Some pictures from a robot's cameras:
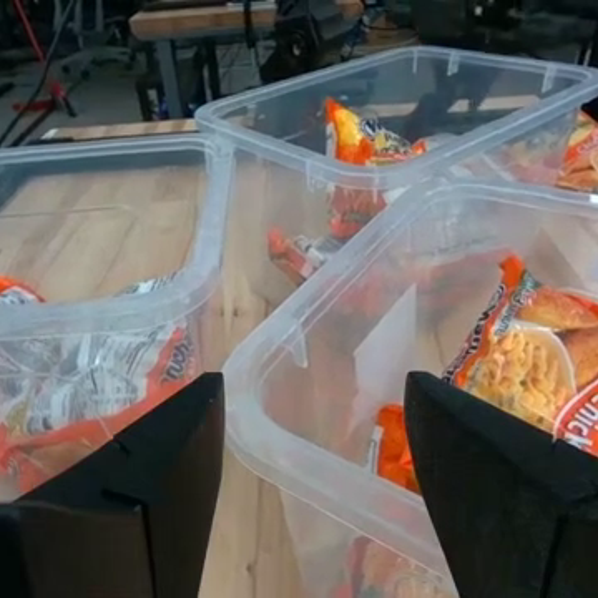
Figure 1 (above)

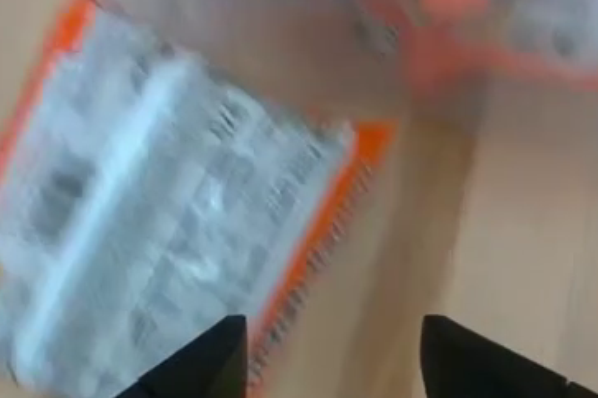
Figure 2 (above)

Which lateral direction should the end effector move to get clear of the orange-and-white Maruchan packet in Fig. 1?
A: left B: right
A
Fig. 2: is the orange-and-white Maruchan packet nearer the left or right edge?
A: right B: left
B
